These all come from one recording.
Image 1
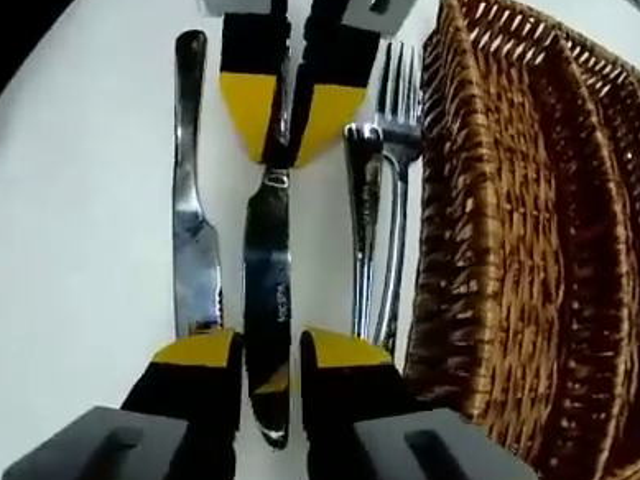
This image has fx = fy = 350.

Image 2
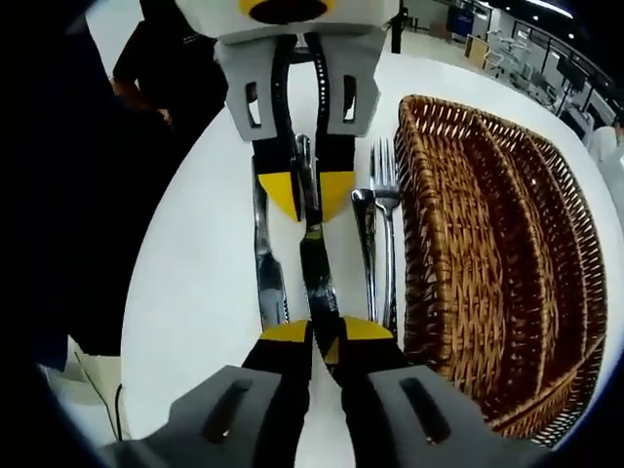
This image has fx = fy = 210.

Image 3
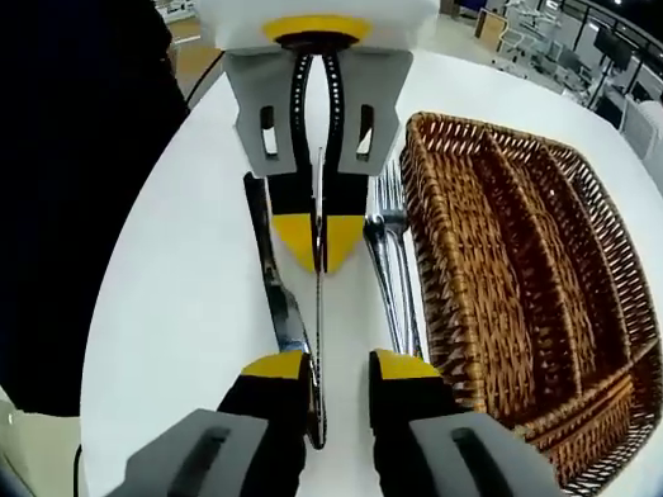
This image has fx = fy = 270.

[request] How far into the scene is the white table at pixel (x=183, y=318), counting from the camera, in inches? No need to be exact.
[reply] Roughly 6 inches.
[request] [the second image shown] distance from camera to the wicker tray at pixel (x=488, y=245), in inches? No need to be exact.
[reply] 5 inches.
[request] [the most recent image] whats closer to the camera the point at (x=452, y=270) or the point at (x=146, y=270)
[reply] the point at (x=452, y=270)
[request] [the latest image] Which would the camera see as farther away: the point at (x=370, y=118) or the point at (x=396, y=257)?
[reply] The point at (x=396, y=257) is the farther one.
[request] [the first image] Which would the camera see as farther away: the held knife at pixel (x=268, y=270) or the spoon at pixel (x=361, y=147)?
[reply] The spoon is the more distant one.
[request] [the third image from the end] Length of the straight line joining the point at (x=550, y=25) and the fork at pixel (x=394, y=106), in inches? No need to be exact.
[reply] approx 5 inches
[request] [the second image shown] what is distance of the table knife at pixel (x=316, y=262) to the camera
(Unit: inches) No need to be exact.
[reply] Maybe 5 inches.
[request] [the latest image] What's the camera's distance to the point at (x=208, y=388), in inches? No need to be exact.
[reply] Roughly 6 inches from the viewpoint.
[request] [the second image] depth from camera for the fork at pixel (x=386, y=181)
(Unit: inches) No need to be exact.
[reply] 7 inches or so.
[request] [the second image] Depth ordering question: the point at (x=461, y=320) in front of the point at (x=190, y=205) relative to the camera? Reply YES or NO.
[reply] YES
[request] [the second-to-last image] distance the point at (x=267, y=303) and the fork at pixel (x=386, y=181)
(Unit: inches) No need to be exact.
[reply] Roughly 5 inches.
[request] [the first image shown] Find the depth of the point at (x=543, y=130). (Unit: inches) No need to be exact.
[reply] Looks like 7 inches.
